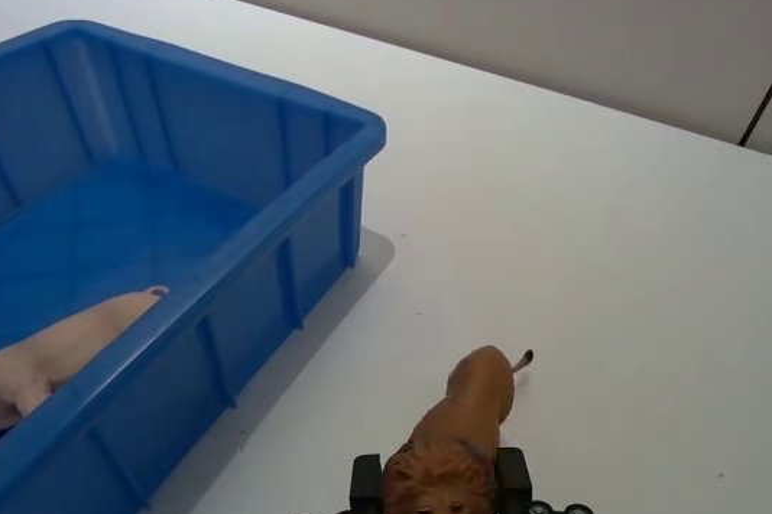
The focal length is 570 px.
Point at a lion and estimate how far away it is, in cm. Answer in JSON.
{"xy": [445, 464], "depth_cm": 15.6}
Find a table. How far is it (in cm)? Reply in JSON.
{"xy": [687, 298], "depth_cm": 29.5}
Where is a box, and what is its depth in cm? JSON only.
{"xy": [224, 70], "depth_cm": 25.7}
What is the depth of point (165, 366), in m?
0.171
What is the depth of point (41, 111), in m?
0.271
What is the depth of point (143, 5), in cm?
46.6
